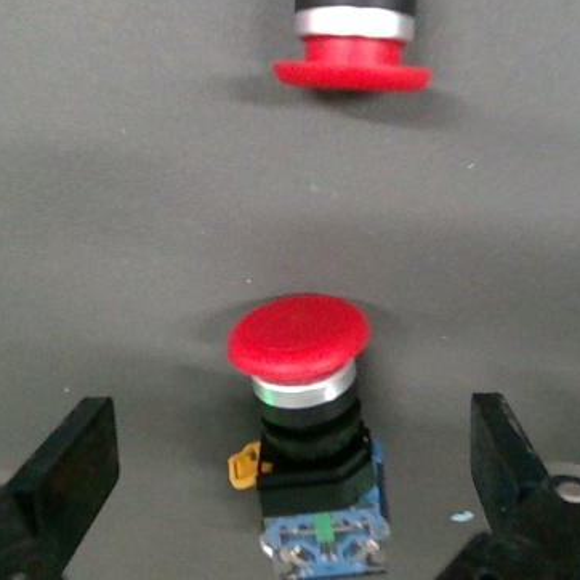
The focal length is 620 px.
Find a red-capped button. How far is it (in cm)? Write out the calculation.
Location: (303, 338)
Edge pixels: (229, 357), (367, 322)
Apparent span = sqrt((367 - 229)^2 + (357 - 322)^2) = 142 px
True span: about 3.8 cm
Depth = focal length * true span / apparent span = 620 * 3.8 / 142 = 16.6 cm
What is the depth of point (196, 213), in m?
0.182
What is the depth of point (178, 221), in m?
0.183
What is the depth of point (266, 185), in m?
0.180
